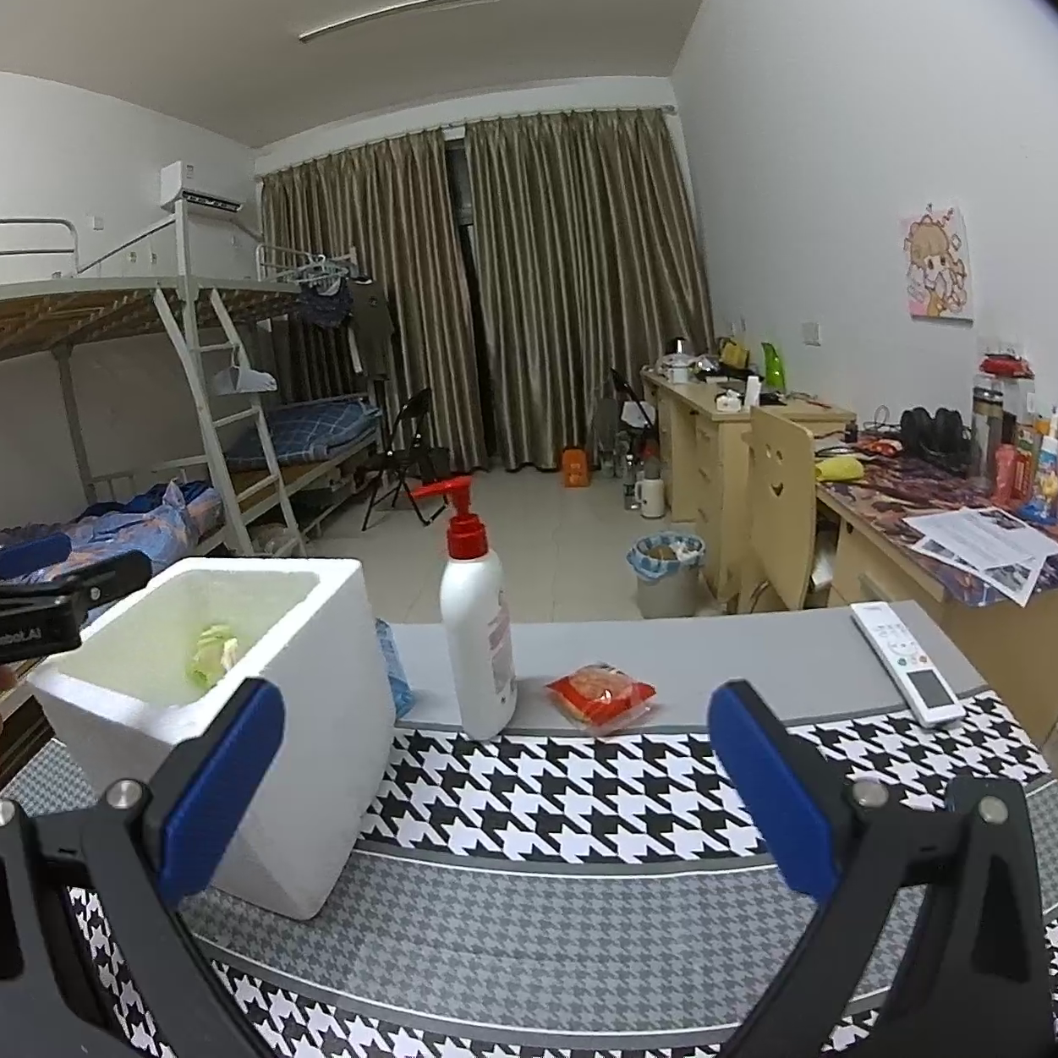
From the viewpoint of this photo, the box is 10 inches away.
From the viewpoint of this photo, the white remote is 14 inches away.
From the viewpoint of this photo, the red packet is 15 inches away.
The straight-line distance between the red packet at (600,693) and the white remote at (909,661) is 11 inches.
